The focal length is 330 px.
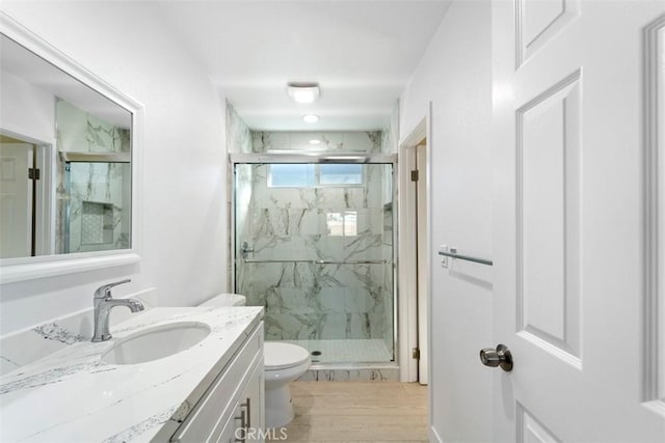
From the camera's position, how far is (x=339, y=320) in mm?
3121

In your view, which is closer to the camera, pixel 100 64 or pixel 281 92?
pixel 100 64

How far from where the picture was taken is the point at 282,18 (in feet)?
5.59

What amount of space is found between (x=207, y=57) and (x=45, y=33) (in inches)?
48.5

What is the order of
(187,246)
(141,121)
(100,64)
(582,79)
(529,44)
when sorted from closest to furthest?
(582,79), (529,44), (100,64), (141,121), (187,246)

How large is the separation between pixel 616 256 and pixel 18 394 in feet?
4.01

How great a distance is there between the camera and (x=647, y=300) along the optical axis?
1.46 feet

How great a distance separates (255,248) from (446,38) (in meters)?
2.19

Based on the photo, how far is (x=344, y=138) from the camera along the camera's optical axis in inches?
149

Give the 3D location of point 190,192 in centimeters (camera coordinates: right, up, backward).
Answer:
(-88, 18, -202)

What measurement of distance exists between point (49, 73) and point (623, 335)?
151 cm

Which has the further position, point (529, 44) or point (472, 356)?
point (472, 356)

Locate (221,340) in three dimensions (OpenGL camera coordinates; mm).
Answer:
(-368, -397, -1086)

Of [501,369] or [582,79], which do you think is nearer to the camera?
[582,79]

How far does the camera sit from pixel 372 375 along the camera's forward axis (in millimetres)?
2684

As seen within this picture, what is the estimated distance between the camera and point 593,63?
1.73ft

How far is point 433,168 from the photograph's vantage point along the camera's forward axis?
6.10 ft

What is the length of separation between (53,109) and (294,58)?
56.9 inches

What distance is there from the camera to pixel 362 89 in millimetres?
2598

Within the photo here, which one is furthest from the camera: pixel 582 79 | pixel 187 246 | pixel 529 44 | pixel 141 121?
pixel 187 246

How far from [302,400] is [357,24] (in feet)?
8.07

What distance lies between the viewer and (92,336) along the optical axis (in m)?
1.12

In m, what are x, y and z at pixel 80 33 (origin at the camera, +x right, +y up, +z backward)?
(-0.86, 0.64, -1.11)
